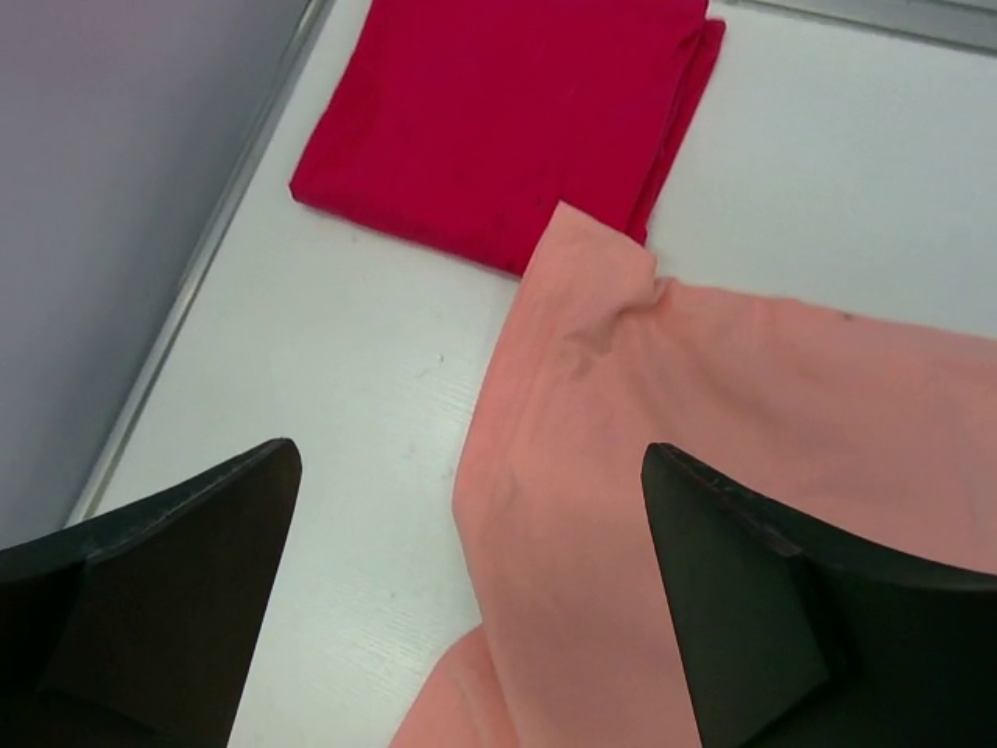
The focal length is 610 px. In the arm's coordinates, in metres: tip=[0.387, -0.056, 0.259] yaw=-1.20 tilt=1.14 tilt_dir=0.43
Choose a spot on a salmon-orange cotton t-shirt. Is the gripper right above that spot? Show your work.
Salmon-orange cotton t-shirt: at (857, 419)
Spot straight below the gripper: (528, 506)
Gap right in the image ~ 0.195 m
Gap up in the image ~ 0.049 m
Image right, in the arm's axes = (cos(yaw), sin(yaw)) = (cos(-1.20), sin(-1.20)) = (0.362, -0.932)
Image up, in the arm's axes = (-sin(yaw), cos(yaw)) = (0.932, 0.362)
Move = gap right * image right + gap up * image up = 0.195 * (0.362, -0.932) + 0.049 * (0.932, 0.362) = (0.116, -0.164) m
Target = tip + move = (0.387, -0.056) + (0.116, -0.164) = (0.503, -0.220) m
Length of the move = sqrt(0.116**2 + (-0.164)**2) = 0.201 m
Lined up (within 0.02 m)? 0.201 >= 0.02, so no
